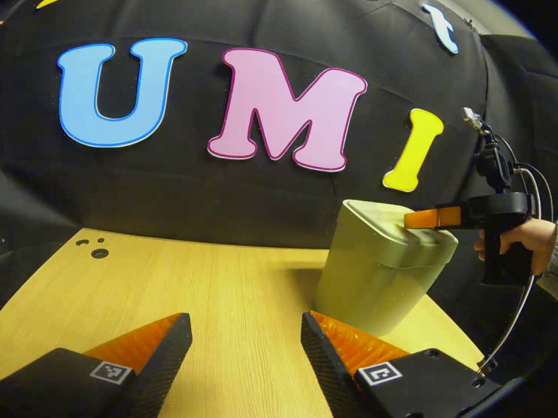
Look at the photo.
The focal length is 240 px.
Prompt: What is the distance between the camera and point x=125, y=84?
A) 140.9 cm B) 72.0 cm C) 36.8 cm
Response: C)

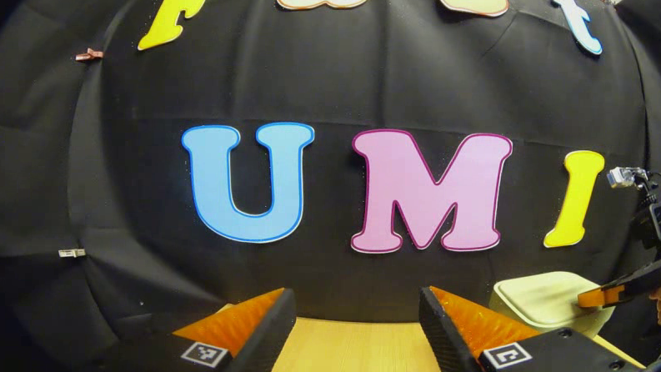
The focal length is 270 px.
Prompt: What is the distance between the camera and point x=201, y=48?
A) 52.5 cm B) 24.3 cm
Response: A)

